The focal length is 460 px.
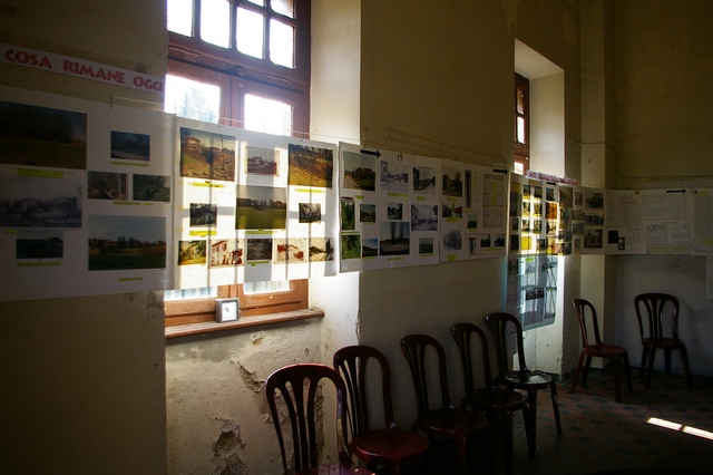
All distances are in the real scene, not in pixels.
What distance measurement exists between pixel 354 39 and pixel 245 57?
0.69 meters

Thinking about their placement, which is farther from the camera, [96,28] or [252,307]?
[252,307]

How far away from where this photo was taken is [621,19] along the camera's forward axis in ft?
19.2

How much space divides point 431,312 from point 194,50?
2.35m

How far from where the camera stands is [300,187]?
2.63 m

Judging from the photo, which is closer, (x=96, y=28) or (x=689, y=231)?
(x=96, y=28)

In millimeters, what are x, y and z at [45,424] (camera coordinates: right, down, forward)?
(-1176, 705, 1747)

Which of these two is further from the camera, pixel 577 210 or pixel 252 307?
pixel 577 210

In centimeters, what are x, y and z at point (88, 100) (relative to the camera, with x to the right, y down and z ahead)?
(-107, -55, 185)

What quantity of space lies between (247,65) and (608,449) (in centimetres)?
375

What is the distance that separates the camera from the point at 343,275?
9.78 feet

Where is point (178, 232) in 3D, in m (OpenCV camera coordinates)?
(-0.82, -0.02, 2.12)

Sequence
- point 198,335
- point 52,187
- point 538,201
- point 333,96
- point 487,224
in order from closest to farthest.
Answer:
point 52,187 < point 198,335 < point 333,96 < point 487,224 < point 538,201

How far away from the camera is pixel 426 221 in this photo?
337 cm

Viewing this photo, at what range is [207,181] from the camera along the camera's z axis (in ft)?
7.33

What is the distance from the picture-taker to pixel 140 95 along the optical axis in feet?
6.51

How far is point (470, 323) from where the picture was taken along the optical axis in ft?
12.2

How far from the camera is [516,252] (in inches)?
172

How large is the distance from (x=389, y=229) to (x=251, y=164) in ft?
3.55

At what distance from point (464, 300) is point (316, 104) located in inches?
76.8

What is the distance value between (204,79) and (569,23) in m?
4.68

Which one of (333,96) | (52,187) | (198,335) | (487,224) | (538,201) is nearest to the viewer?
(52,187)

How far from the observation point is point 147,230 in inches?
79.1
